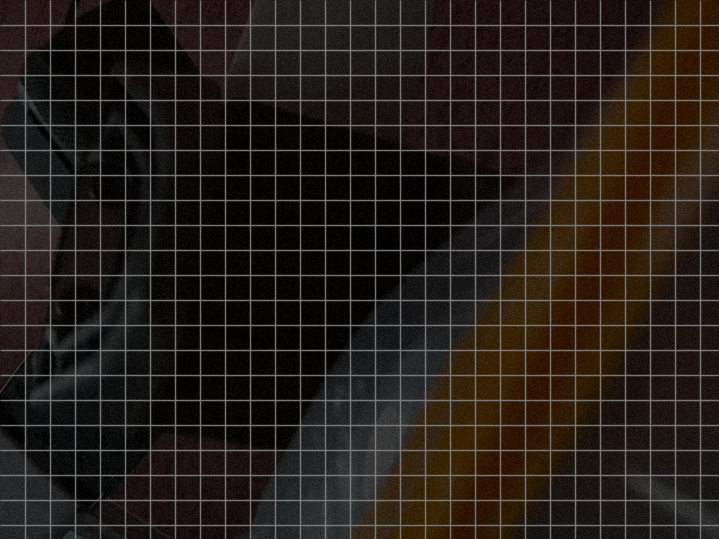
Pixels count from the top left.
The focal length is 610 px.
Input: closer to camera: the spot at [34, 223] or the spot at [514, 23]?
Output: the spot at [514, 23]
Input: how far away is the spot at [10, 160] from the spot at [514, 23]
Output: approximately 50.6 centimetres
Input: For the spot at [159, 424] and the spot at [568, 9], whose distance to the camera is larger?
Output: the spot at [568, 9]
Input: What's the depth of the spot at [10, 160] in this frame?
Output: approximately 61.1 centimetres
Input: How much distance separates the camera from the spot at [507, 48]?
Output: approximately 51.6 centimetres
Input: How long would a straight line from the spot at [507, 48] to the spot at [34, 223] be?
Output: approximately 49.5 centimetres
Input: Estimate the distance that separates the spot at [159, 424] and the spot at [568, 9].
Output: approximately 48.8 centimetres
